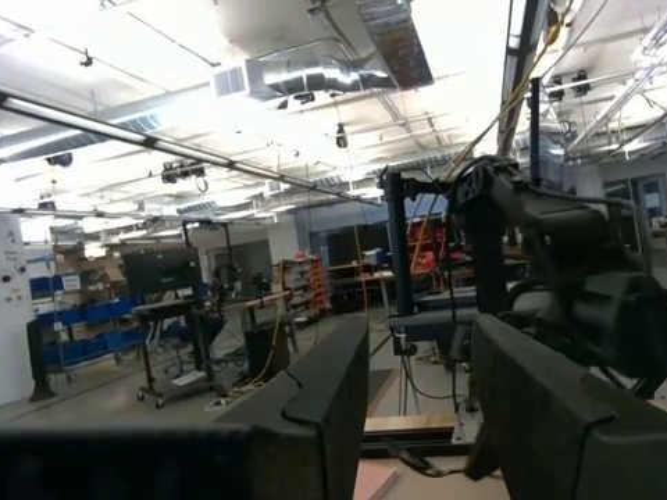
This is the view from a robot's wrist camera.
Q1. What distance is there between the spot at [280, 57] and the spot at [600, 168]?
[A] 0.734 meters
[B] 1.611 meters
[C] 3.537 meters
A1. C

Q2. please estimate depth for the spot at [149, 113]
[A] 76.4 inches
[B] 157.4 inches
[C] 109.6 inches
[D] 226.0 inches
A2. B

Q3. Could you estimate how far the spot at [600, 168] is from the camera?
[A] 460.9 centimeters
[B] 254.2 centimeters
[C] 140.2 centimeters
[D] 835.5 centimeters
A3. A

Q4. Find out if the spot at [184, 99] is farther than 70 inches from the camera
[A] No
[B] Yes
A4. B

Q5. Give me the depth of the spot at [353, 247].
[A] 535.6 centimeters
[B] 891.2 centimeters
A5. A

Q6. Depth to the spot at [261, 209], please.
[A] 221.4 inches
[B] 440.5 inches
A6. A

